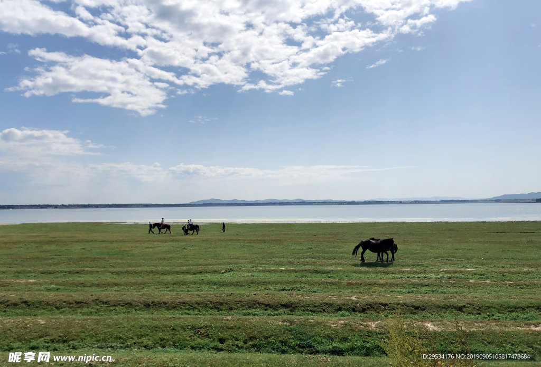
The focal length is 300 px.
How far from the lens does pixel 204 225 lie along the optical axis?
70.4m

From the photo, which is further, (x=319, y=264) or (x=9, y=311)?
(x=319, y=264)

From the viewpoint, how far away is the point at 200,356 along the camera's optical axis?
444 inches

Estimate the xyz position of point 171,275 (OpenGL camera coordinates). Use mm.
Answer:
(-6987, -6521, -21234)

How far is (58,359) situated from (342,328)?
10959 mm

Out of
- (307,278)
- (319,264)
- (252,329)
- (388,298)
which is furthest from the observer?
(319,264)

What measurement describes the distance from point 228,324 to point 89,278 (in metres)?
13.0

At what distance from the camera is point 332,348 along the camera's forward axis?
11891 millimetres

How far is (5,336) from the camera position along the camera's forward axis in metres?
12.5

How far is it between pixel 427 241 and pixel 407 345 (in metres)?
35.0

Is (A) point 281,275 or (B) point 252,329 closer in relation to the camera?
(B) point 252,329

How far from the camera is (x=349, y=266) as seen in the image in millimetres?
23297

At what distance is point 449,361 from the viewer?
8445 millimetres

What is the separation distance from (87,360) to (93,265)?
1611 centimetres

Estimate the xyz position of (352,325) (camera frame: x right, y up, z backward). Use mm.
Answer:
(3566, -6147, -13070)

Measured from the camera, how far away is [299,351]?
11938 millimetres

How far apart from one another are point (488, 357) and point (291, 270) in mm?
13017

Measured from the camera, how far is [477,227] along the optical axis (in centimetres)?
5372

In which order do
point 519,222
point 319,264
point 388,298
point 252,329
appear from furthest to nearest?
point 519,222 → point 319,264 → point 388,298 → point 252,329

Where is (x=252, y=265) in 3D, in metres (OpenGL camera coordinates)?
(-1.42, -6.63, -24.22)

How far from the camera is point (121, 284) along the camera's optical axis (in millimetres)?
19109

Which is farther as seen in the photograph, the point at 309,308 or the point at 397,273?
the point at 397,273

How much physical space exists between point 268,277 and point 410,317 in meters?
9.24
